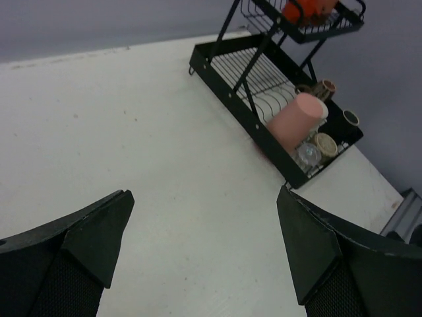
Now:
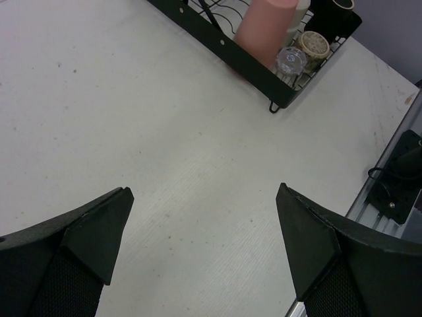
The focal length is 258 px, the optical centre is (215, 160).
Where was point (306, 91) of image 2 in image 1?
[314, 179]
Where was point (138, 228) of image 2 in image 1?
[161, 264]
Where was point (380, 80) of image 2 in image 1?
[372, 184]
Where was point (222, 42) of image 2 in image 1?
[257, 126]
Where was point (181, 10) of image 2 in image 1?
[230, 95]
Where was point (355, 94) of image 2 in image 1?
[352, 190]
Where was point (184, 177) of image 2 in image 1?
[207, 228]
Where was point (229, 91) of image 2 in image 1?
[253, 165]
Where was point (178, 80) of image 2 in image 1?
[214, 146]
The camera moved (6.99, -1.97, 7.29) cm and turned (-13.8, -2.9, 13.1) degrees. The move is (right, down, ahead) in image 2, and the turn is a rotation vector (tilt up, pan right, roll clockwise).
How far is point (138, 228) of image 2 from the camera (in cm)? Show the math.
Match in image 1: (161, 264)
Lens distortion: small
With the camera's turn undone = (161, 264) rotated by (13.8, 2.9, -13.1) degrees = (194, 204)
Parallax in x = 194 - 138 = 56 px
Pixels from centre = 194 - 215 = -21 px
Depth = (focal length * move right - pixels from centre * move ahead) / parallax = (258 * 6.99 - (-21) * 7.29) / 56 = (1803.42 - (-153.09)) / 56 = 1956.51 / 56 = 34.9 cm
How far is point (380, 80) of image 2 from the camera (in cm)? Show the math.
Match in image 1: (372, 184)
Lens distortion: small
With the camera's turn undone = (372, 184) rotated by (13.8, 2.9, -13.1) degrees = (389, 82)
Parallax in x = 389 - 380 = 9 px, too small to triangulate
Depth by eye ≈ 56.9 cm
